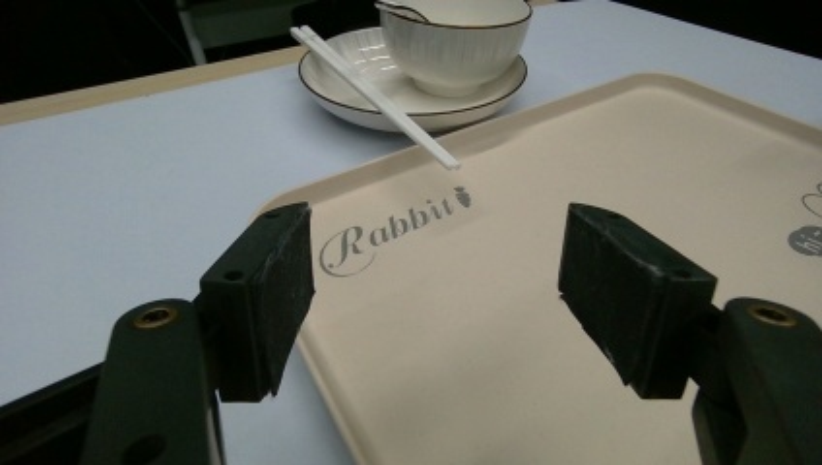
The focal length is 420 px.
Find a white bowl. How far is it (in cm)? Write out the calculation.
Pixel: (454, 51)
Opposite edges: (388, 48), (520, 48)
Span in the image = 520 - 388 = 132 px
Physical span ≈ 9.7 cm
Depth = focal length × physical span / span in the image = 420 × 9.7 / 132 = 30.9 cm
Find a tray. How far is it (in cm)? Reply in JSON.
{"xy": [466, 376], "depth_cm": 17.2}
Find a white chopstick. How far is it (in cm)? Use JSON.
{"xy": [303, 33], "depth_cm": 35.9}
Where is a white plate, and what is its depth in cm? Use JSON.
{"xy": [386, 76], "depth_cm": 37.3}
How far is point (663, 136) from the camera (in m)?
0.31
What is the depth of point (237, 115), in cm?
33.6
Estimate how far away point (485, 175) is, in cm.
27.1
